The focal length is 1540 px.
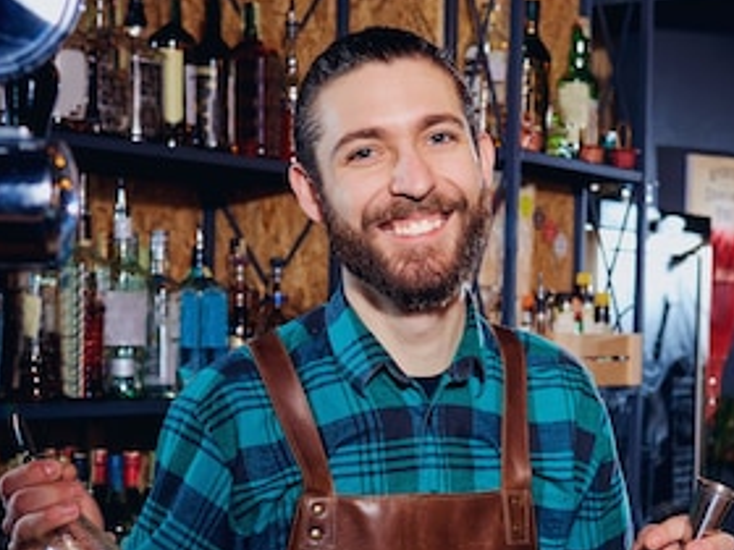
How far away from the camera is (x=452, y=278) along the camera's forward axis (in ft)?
6.35

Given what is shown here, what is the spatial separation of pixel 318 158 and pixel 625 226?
2897 mm

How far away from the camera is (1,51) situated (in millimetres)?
796

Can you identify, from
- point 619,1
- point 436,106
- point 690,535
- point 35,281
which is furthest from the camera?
point 619,1

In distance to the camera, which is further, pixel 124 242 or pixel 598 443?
pixel 124 242

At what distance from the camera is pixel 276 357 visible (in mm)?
1940

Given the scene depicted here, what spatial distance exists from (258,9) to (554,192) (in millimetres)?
1305

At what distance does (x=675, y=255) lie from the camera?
492cm

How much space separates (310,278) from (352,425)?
1.71m

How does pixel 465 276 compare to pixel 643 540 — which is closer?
pixel 643 540

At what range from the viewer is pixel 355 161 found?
76.5 inches

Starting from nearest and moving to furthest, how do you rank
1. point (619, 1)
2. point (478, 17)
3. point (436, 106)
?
1. point (436, 106)
2. point (478, 17)
3. point (619, 1)

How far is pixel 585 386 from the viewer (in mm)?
2145

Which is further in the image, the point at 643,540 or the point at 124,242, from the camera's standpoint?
the point at 124,242

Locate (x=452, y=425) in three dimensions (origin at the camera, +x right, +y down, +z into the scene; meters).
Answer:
(0.11, 0.20, 2.00)

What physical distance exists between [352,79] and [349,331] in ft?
1.06

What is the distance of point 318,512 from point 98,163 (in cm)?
145

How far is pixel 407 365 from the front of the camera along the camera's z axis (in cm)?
201

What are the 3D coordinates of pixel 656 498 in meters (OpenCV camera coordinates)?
(0.88, 0.68, 4.65)

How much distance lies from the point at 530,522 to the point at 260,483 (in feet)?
1.14

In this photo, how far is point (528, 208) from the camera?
4.27m

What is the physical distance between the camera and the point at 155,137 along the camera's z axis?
3092mm

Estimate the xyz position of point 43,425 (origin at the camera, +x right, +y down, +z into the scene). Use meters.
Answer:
(-0.66, 0.31, 3.14)
